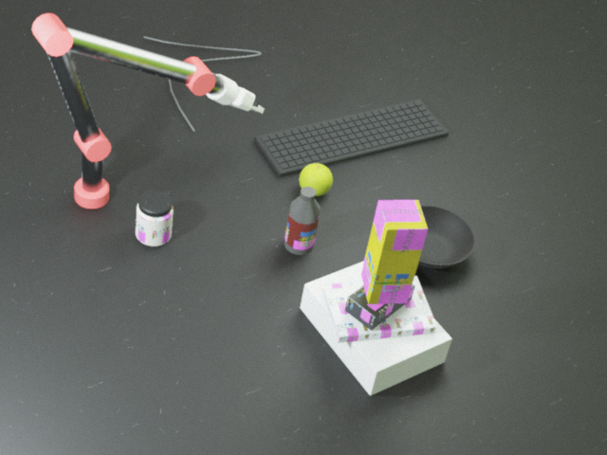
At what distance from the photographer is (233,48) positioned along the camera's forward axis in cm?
291.4

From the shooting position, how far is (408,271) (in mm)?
2156

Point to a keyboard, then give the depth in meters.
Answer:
[350, 136], 2.713 meters

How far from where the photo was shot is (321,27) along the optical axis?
303.4cm

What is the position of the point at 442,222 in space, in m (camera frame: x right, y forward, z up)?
(0.292, 2.542, 0.011)

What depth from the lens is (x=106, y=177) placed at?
2.539 metres

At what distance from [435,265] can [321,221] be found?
0.874 ft

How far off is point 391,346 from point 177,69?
2.182 ft

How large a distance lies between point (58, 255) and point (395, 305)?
2.191ft

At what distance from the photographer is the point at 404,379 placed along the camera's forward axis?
7.380 feet

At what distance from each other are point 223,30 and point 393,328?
3.490 feet

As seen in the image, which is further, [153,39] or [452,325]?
[153,39]

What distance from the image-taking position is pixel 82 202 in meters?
2.454

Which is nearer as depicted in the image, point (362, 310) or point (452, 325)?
point (362, 310)

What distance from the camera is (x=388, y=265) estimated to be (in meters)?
2.137

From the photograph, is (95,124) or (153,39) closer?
(95,124)

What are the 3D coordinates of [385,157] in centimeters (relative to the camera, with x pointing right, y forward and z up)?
(18.3, 270.3, 15.6)

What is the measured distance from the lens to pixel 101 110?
8.832ft

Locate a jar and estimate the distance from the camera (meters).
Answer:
[154, 218], 2.358 meters
